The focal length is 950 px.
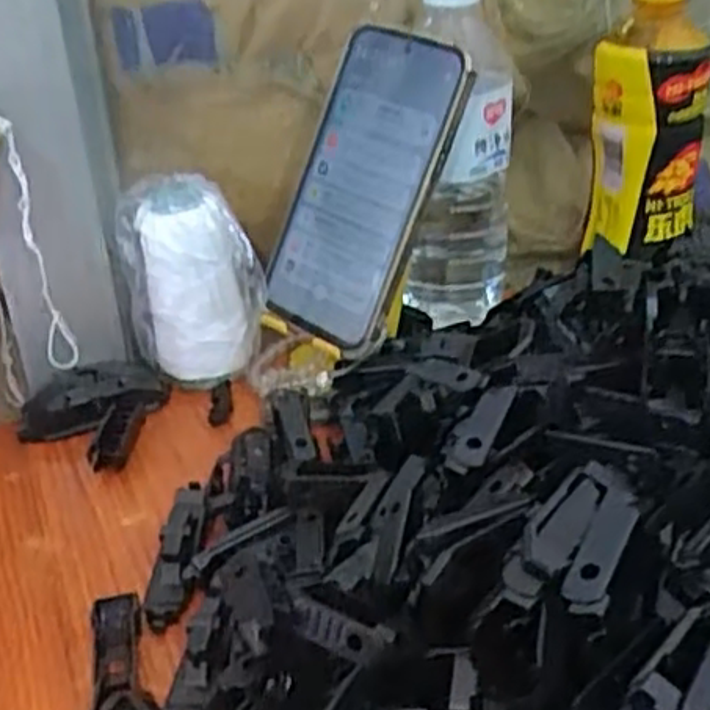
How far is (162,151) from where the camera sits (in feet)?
1.905

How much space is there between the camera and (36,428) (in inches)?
20.39

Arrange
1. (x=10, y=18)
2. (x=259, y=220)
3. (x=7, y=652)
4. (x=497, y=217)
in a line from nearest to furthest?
(x=7, y=652)
(x=10, y=18)
(x=497, y=217)
(x=259, y=220)

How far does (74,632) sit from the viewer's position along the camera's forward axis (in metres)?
0.401

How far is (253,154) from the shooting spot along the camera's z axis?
0.604 metres

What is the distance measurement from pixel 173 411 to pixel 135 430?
34 millimetres

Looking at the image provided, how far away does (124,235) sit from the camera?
0.518 meters

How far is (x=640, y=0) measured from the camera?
55.8 cm

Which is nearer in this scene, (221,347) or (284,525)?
(284,525)

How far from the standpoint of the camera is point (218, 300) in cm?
51.6

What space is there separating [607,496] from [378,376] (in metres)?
0.216

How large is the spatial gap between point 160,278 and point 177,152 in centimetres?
10.9

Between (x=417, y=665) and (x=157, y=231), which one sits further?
(x=157, y=231)

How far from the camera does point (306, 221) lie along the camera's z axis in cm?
53.4

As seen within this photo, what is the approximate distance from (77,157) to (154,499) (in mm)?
193

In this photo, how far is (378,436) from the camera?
0.452 m

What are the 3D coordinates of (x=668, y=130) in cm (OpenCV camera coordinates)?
(18.7, -13.4, 56.6)

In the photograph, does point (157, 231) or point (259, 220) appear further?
point (259, 220)

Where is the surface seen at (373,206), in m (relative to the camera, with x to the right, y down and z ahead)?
(0.010, -0.079, 0.502)

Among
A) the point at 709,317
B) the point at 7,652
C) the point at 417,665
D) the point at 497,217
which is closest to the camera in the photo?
the point at 417,665

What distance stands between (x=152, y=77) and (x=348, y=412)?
8.61 inches

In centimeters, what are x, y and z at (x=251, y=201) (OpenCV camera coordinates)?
(-7.0, -10.3, 63.8)

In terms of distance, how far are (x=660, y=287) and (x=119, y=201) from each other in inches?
11.37
